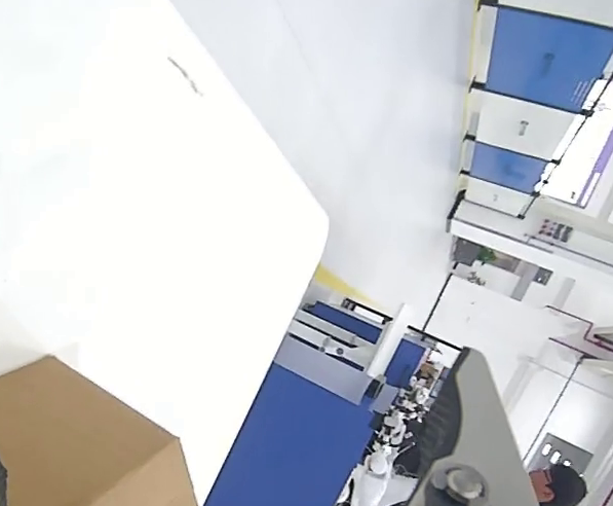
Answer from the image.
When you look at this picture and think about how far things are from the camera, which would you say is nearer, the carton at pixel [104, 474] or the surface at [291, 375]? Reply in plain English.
The carton at pixel [104, 474] is nearer the lens.
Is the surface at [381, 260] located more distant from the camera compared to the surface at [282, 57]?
yes
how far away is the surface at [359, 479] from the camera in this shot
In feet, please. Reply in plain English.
7.4 feet from the camera.
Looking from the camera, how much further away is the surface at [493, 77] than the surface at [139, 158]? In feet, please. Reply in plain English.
Estimated 15.2 feet.
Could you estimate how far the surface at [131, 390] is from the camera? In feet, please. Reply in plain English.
1.0 feet.
